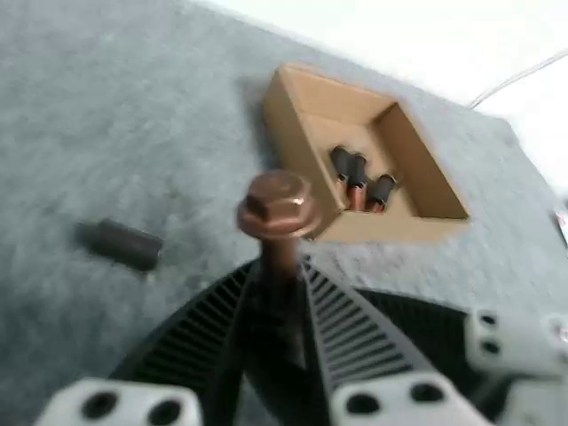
Please estimate the real-world length of the dark sleeve, taking its longest visible dimension. Report lengths in mm. No need to be exact. Return JSON. -> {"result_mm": 46}
Determine whether the dark sleeve is wider than 30 mm. Return JSON. -> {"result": false}
Looking at this photo, what's the depth of the dark sleeve in mm? No need to be exact. Return JSON. -> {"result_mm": 205}
What is the distance between the camera and the copper bolt in mm? No need to be exact. Return JSON. -> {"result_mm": 103}
